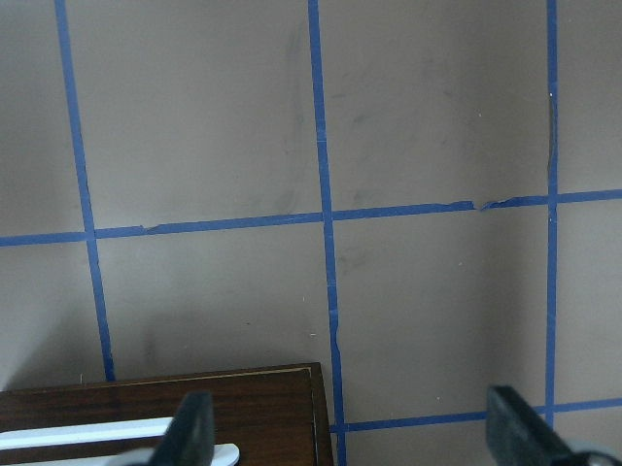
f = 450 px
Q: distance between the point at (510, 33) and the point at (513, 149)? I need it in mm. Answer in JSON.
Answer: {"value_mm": 115}
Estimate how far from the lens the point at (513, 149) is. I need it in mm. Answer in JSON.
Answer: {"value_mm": 467}
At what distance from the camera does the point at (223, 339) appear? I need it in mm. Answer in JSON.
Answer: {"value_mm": 484}
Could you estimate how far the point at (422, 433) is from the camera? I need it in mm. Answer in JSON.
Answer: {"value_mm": 509}
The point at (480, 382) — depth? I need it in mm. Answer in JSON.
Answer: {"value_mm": 503}
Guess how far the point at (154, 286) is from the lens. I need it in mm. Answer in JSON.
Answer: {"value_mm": 473}
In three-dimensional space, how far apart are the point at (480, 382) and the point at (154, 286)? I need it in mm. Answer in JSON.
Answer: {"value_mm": 373}
